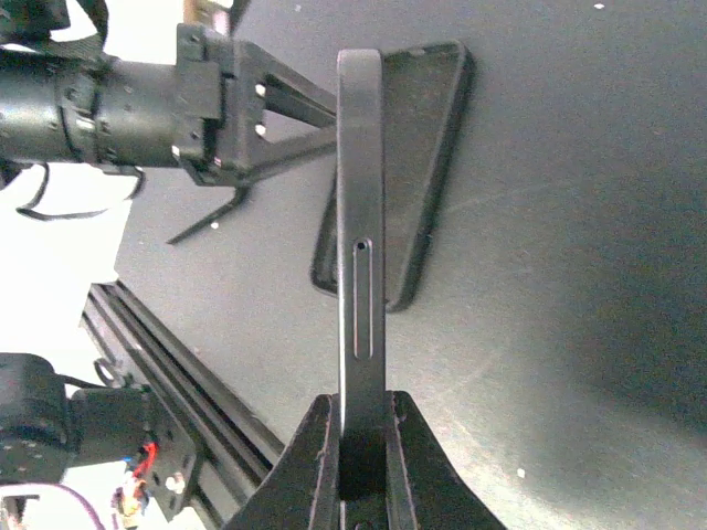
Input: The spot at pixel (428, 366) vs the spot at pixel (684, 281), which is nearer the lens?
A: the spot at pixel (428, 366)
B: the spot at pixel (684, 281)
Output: B
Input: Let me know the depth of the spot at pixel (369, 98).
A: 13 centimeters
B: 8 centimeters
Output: B
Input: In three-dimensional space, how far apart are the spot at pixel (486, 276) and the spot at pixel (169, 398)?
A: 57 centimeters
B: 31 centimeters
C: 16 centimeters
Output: B
